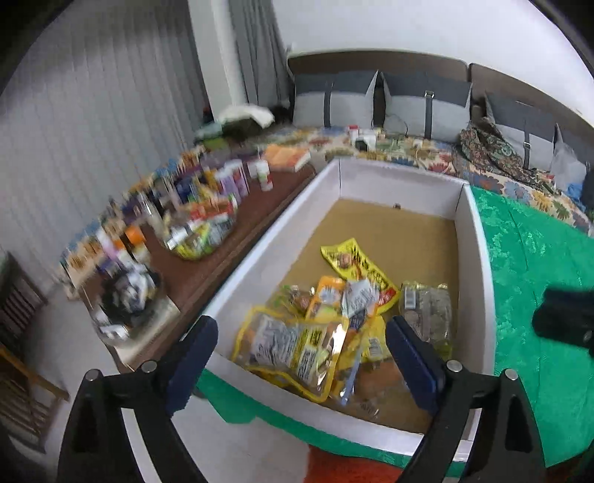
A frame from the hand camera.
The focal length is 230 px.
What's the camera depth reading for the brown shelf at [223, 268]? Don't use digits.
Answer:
fifty-seven centimetres
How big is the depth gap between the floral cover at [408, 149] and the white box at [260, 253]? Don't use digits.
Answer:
sixty-three centimetres
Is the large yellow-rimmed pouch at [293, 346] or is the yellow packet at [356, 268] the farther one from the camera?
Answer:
the yellow packet
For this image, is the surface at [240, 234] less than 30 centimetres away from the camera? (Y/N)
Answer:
N
